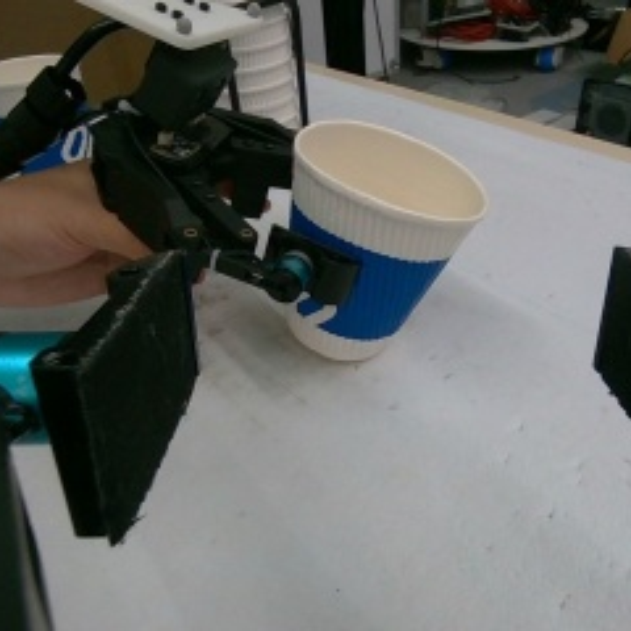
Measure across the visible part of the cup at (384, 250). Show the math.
True span ≈ 10.5 cm
Edges: (378, 354), (393, 133)
Apparent span = sqrt((393 - 378)^2 + (354 - 133)^2) = 222 px
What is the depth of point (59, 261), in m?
0.261
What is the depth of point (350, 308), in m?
0.252
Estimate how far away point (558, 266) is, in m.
0.338
